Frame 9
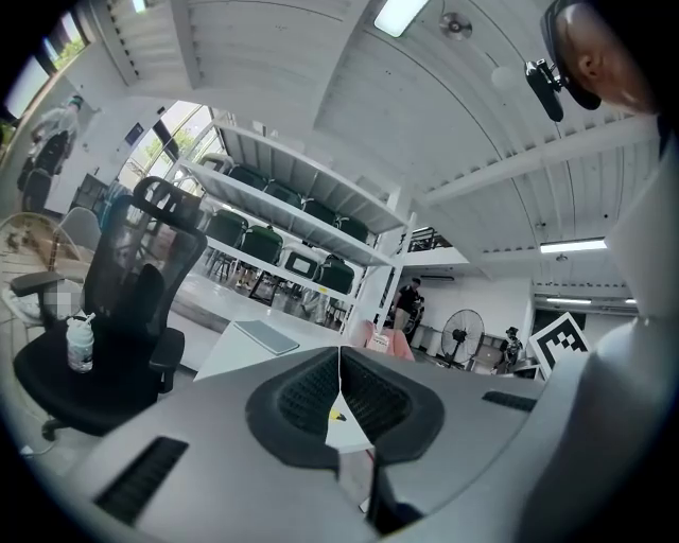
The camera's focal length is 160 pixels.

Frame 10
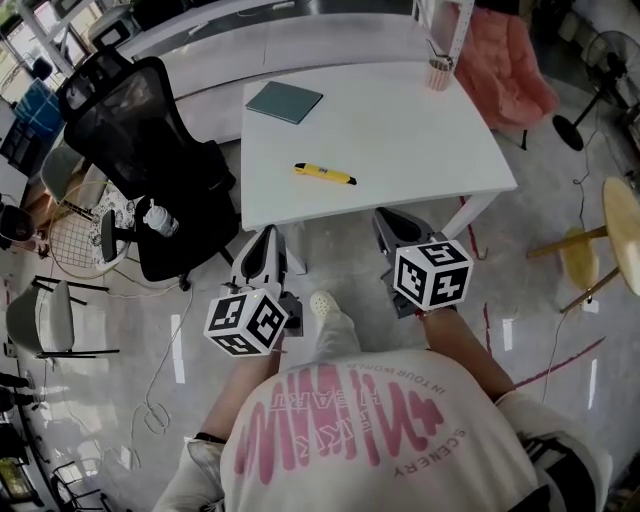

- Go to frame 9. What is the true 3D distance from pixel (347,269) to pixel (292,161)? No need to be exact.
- About 1.1 m
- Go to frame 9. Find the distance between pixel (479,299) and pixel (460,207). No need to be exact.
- About 3.1 m
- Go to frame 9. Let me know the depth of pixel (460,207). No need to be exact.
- About 2.3 m
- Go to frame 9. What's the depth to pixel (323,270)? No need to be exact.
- About 1.3 m
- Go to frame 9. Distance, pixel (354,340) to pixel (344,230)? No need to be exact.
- About 1.2 m
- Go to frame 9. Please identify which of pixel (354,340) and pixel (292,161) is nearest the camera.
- Pixel (292,161)
